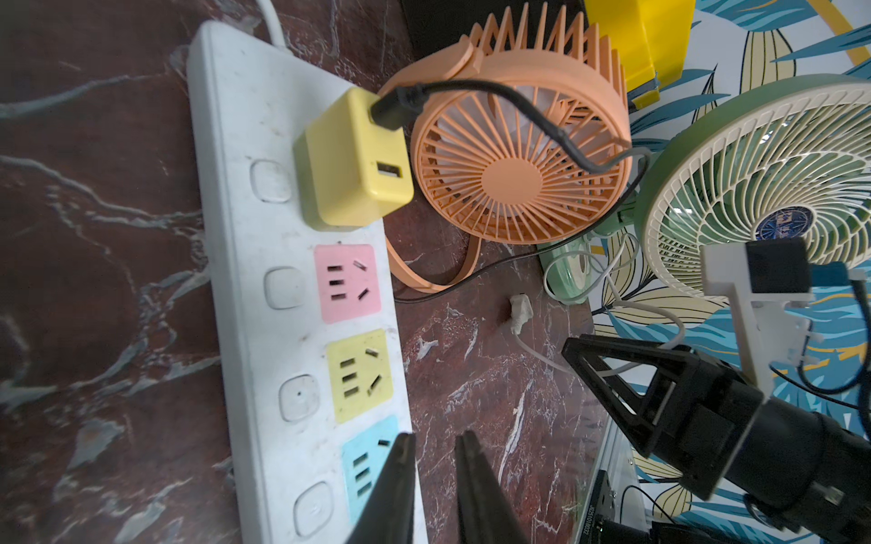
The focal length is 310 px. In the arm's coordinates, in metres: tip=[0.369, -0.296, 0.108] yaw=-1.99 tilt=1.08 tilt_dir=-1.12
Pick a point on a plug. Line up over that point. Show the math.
Plug: at (352, 155)
Spot straight below the gripper: (328, 420)
Error right in the image ≈ -0.027 m (as if seen from straight overhead; perspective puts the point's pixel right of the landing spot)
Error up in the image ≈ 0.090 m
Image right, in the arm's axes = (cos(yaw), sin(yaw)) = (cos(-1.99), sin(-1.99)) = (-0.407, -0.913)
Image up, in the arm's axes = (-sin(yaw), cos(yaw)) = (0.913, -0.407)
Move = error right * image right + error up * image up = -0.027 * (-0.407, -0.913) + 0.090 * (0.913, -0.407) = (0.093, -0.012) m
Target = tip + move = (0.369, -0.296) + (0.093, -0.012) = (0.462, -0.308) m
Length of the move = sqrt(0.093^2 + (-0.012)^2) = 0.094 m
Lined up before moving (within 0.02 m)? 0.094 >= 0.02, so no
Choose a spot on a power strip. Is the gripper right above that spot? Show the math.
Power strip: at (297, 388)
Spot straight below the gripper: (328, 420)
Error right in the image ≈ -0.016 m
Error up in the image ≈ 0.014 m
Image right, in the arm's axes = (cos(yaw), sin(yaw)) = (cos(-1.99), sin(-1.99)) = (-0.407, -0.913)
Image up, in the arm's axes = (-sin(yaw), cos(yaw)) = (0.913, -0.407)
Move = error right * image right + error up * image up = -0.016 * (-0.407, -0.913) + 0.014 * (0.913, -0.407) = (0.019, 0.009) m
Target = tip + move = (0.369, -0.296) + (0.019, 0.009) = (0.388, -0.287) m
Length of the move = sqrt(0.019^2 + 0.009^2) = 0.021 m
Lined up (within 0.02 m)? 0.021 >= 0.02, so no
